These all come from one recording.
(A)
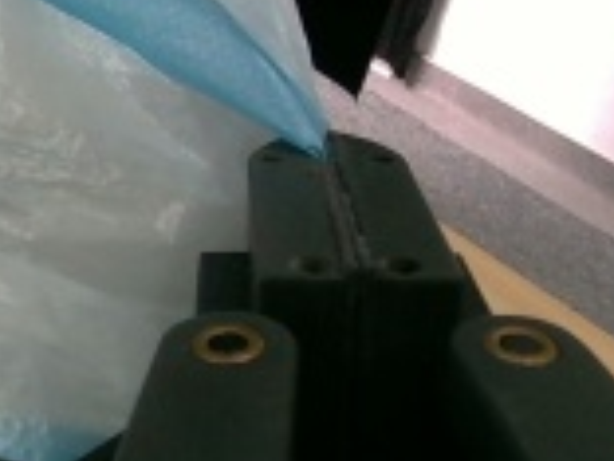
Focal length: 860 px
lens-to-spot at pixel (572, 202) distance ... 1.80m.
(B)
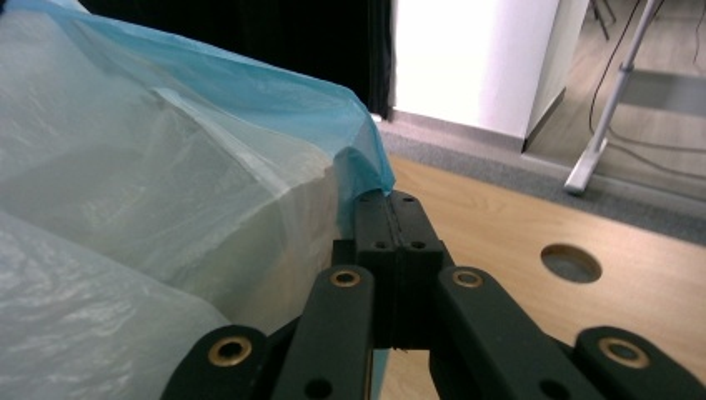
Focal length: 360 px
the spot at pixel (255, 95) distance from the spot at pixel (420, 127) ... 1.81m.
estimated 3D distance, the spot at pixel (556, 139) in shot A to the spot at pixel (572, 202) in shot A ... 0.15m.
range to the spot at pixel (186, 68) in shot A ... 0.12m.
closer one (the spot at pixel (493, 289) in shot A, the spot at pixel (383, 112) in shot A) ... The spot at pixel (493, 289) in shot A.
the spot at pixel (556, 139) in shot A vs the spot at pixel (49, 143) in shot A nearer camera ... The spot at pixel (49, 143) in shot A.
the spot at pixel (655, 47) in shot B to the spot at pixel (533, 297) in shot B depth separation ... 2.12m.
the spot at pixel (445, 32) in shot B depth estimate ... 1.55m.
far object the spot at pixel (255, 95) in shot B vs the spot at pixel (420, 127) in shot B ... The spot at pixel (420, 127) in shot B.
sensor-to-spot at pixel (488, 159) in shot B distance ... 1.63m.
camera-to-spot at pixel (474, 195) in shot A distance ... 1.76m.
